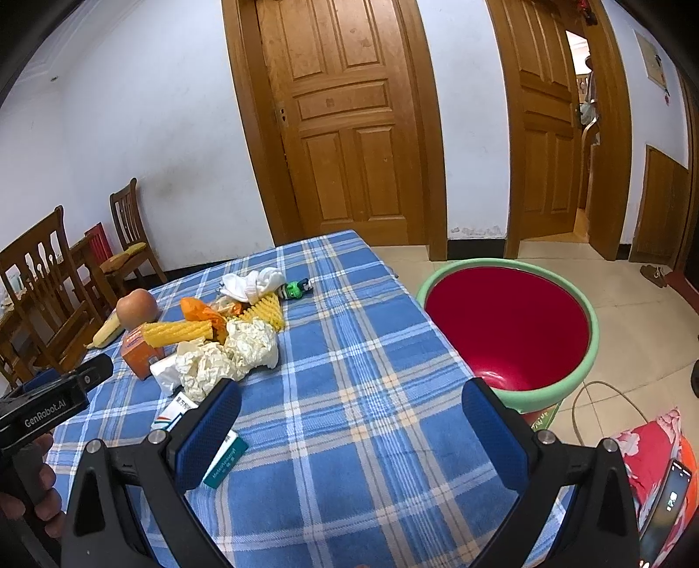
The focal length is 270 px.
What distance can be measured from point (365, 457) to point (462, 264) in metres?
0.305

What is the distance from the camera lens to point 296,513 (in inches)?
5.24

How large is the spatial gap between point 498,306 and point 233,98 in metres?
1.498

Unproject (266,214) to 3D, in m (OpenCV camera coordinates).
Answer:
(-0.471, -0.500, 1.402)

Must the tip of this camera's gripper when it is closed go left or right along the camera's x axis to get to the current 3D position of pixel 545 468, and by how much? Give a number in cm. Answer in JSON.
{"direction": "right", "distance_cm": 5.1}

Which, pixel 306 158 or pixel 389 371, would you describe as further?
pixel 306 158

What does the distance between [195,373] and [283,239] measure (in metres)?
1.381

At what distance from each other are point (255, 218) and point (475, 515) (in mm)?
1589

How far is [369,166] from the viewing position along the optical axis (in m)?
1.380

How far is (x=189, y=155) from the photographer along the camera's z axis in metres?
1.203

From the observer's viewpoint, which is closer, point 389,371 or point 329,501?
point 329,501

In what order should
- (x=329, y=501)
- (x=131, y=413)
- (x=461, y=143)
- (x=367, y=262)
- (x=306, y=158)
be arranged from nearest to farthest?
1. (x=329, y=501)
2. (x=131, y=413)
3. (x=367, y=262)
4. (x=461, y=143)
5. (x=306, y=158)

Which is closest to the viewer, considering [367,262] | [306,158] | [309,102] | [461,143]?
[367,262]

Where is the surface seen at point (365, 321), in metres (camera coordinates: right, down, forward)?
(0.016, 0.019, 0.281)

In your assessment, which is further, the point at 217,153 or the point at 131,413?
the point at 217,153

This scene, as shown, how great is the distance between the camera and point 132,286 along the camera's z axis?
174.9cm

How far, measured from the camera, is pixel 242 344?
21.8cm

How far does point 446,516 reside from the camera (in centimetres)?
11.8

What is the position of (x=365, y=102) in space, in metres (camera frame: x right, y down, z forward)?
(0.081, -1.088, 1.148)

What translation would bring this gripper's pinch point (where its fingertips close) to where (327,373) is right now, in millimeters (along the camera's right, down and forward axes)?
(-21, 26, 103)

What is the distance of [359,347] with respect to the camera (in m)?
0.253

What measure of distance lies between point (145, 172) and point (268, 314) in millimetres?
1857

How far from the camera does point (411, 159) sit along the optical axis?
1.303 m

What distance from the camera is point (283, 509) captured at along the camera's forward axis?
13.6cm

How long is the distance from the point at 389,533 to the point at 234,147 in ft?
5.188

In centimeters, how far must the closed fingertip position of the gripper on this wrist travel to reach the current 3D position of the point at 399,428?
8.1

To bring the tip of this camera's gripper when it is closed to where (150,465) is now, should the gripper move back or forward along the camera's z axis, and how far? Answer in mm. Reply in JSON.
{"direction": "back", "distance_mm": 82}
